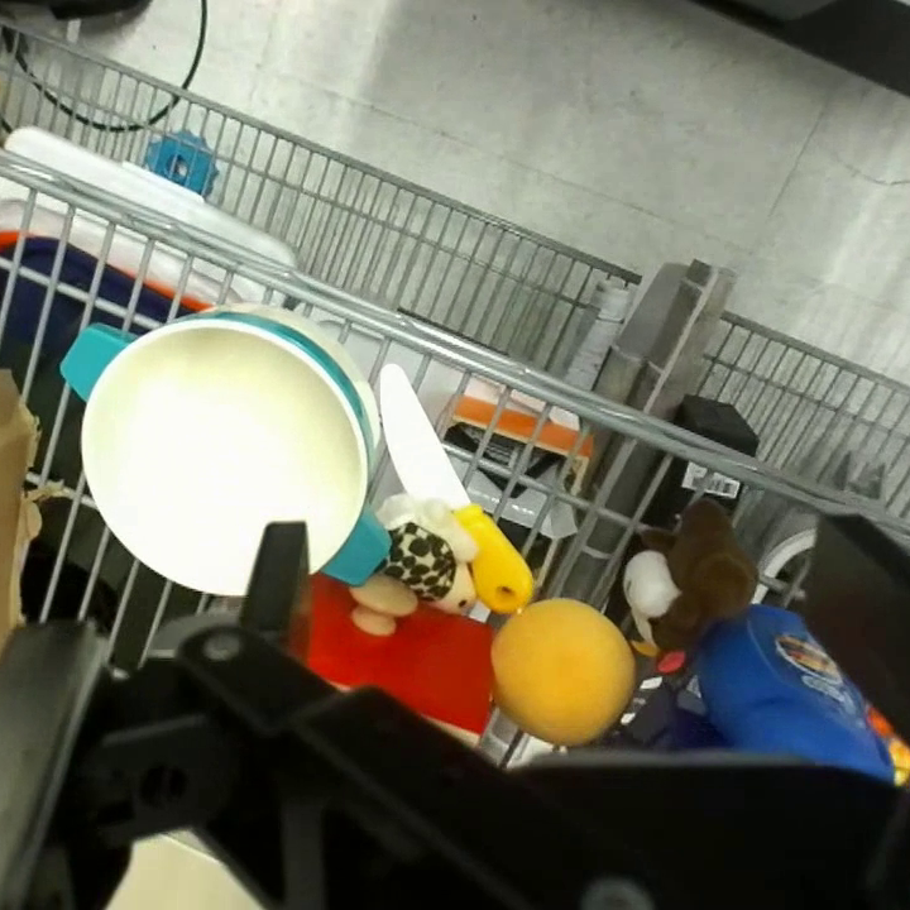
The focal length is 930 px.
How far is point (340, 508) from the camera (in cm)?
41.0
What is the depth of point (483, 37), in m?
1.061
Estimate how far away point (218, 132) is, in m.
1.111
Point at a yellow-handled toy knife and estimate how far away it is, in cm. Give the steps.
Position in the image: (504, 583)
Edge pixels: (378, 390), (518, 609)
Apparent size = sqrt((518 - 378)**2 + (609 - 390)**2) = 260 px
True size ~ 12.4 cm
Distance = focal length * true size / apparent size = 930 * 12.4 / 260 = 44.4 cm
